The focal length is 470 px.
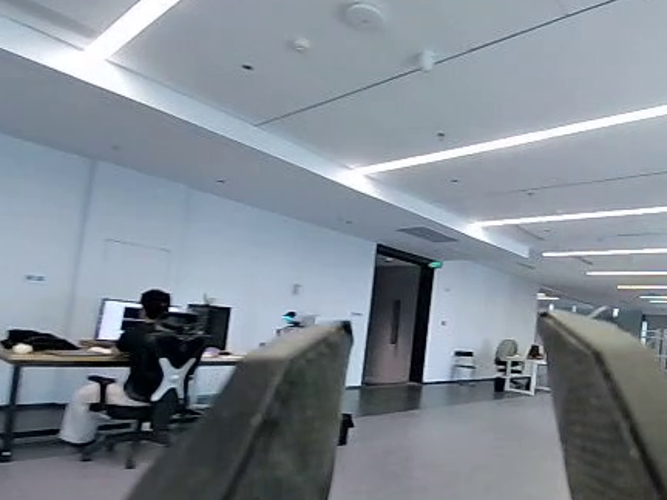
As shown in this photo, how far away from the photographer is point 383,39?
242.4 centimetres

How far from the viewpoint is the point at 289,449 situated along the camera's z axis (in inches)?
2.67

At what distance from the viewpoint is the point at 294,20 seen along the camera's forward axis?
243.8 centimetres

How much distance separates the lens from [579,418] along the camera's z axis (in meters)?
0.067

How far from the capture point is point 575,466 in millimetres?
69

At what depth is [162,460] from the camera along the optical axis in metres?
0.061

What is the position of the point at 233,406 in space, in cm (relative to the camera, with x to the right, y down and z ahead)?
(-1.4, 2.2, 6.6)

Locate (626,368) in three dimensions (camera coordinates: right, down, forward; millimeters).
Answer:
(42, 17, 60)

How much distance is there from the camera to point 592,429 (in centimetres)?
6.2

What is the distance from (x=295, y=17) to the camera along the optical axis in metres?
2.426

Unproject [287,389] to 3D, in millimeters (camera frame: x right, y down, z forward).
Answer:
(-7, 21, 69)

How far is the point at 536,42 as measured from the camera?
2210mm
